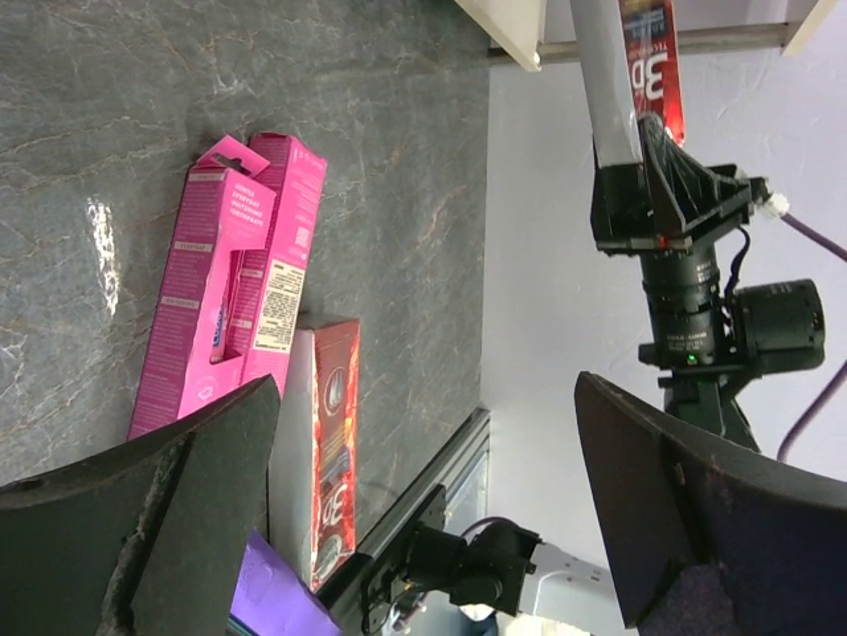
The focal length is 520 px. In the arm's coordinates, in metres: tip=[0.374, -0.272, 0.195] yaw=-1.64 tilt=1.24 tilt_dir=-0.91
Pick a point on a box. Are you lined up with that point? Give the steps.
Box: pixel (312, 456)
Spot straight below the gripper: (45, 331)
Gap right in the image ≈ 0.134 m
Gap up in the image ≈ -0.111 m
Image right, in the arm's axes = (cos(yaw), sin(yaw)) = (cos(-1.64), sin(-1.64)) = (-0.069, -0.998)
Image up, in the arm's axes = (-sin(yaw), cos(yaw)) = (0.998, -0.069)
Move = gap right × image right + gap up × image up = 0.134 × (-0.069, -0.998) + (-0.111) × (0.998, -0.069) = (-0.120, -0.126) m
Goal = tip + move = (0.374, -0.272) + (-0.120, -0.126) = (0.254, -0.398) m
Distance to move = √((-0.120)² + (-0.126)²) = 0.174 m
Lined up (within 0.02 m)? 0.174 ≥ 0.02, so no
